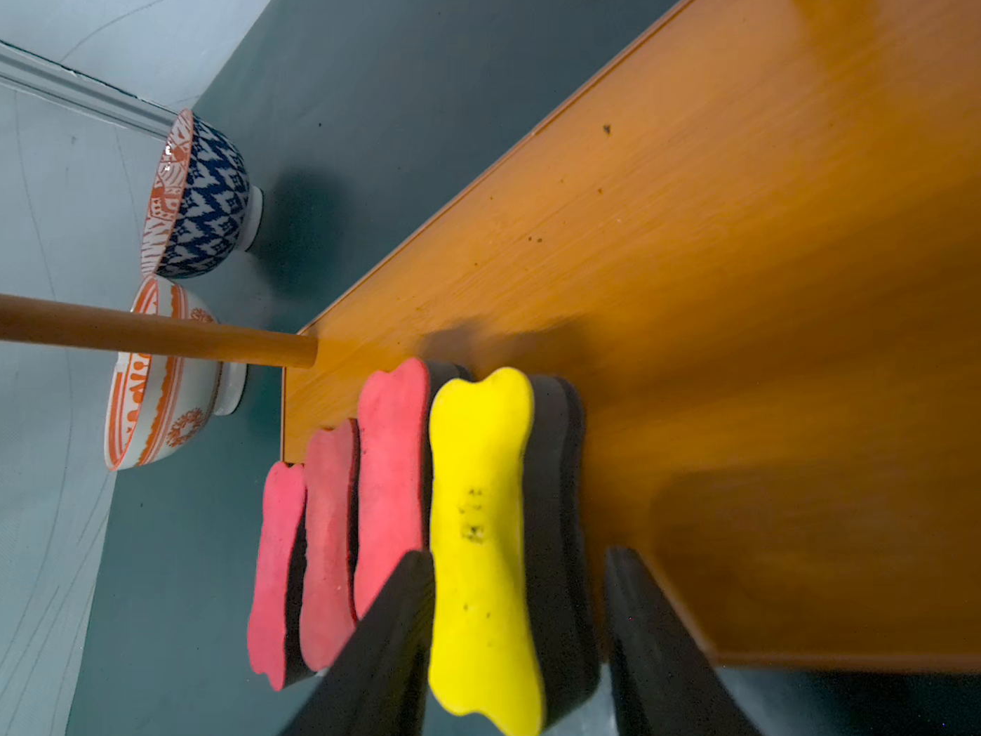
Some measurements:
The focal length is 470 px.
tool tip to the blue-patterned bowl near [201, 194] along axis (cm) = 24.1
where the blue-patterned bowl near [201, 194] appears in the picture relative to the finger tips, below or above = above
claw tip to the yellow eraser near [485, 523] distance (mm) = 14
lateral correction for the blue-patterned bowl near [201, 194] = left
